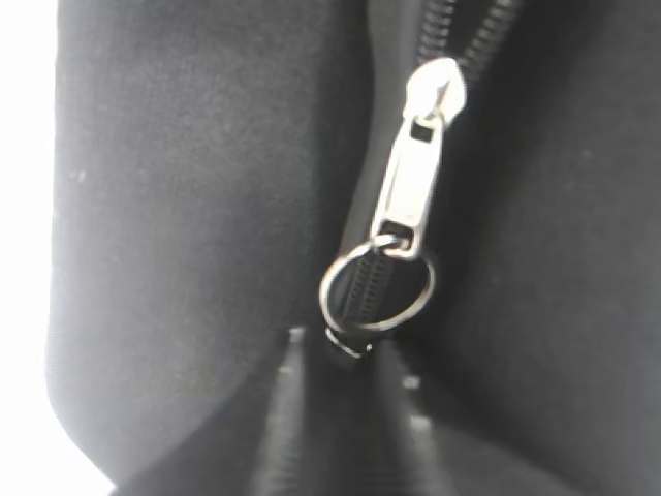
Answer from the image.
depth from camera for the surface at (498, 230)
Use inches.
3.3 inches from the camera.
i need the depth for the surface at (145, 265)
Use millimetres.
Its depth is about 114 millimetres.
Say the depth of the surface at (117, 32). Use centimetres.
I'd say 9.9 centimetres.
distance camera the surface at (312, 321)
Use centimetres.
It's 10.9 centimetres away.
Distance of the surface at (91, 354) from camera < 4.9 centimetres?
No
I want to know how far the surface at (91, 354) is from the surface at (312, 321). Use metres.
It's about 0.055 metres.
